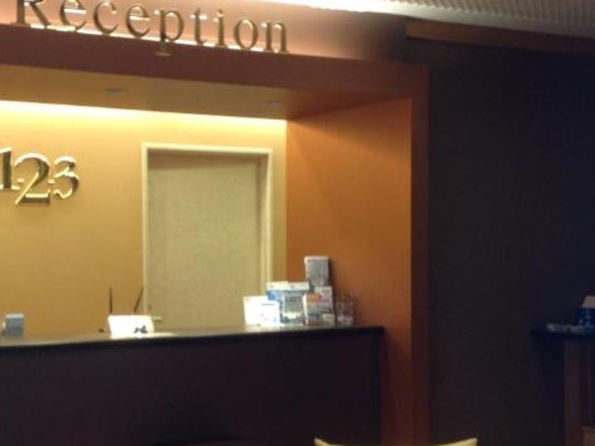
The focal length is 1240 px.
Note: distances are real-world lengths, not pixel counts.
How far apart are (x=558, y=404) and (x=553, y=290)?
0.64 meters

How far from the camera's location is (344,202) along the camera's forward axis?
6.64 metres

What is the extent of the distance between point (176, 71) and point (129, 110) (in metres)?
1.12

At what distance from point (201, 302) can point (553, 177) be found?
213 centimetres

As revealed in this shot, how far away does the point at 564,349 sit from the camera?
691cm

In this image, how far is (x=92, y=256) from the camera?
22.3 feet

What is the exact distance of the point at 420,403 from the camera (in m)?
6.23

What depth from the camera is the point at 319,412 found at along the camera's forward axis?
6.09 meters

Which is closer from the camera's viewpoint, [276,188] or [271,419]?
[271,419]

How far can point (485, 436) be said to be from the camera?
21.9 feet

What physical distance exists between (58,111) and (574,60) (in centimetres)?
290

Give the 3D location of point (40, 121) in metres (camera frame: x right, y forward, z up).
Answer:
(-1.36, 6.62, 0.54)

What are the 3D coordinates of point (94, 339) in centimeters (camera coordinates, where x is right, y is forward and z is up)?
(-90, 547, -52)

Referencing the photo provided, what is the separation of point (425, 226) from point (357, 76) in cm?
85

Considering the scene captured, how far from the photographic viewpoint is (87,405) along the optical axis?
5.40m

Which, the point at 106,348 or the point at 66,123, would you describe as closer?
the point at 106,348

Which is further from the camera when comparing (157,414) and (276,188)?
(276,188)

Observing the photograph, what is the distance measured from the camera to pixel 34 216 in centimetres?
662

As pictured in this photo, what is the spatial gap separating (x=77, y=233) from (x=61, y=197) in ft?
0.71

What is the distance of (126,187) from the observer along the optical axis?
6.89 meters

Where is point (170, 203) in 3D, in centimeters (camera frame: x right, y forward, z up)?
(-72, 706, 11)
